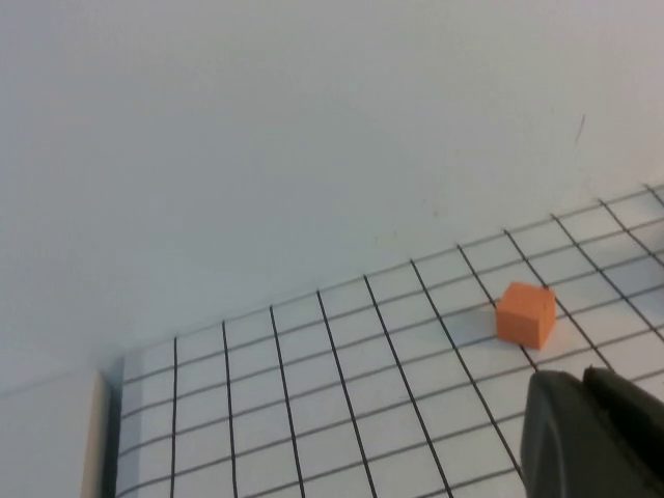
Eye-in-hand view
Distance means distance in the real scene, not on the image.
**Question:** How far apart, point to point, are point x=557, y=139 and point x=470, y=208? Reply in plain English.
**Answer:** approx 10.0 centimetres

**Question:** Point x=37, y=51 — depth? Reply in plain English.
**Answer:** It's roughly 44.3 centimetres from the lens.

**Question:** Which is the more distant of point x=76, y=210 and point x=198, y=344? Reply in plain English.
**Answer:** That's point x=198, y=344.

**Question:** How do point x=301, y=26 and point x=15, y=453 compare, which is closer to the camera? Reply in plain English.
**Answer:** The closer one is point x=301, y=26.

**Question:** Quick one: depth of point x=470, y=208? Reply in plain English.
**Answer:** Point x=470, y=208 sits about 61.7 centimetres away.

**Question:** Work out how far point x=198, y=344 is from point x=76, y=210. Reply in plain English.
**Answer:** The distance is about 17.8 centimetres.

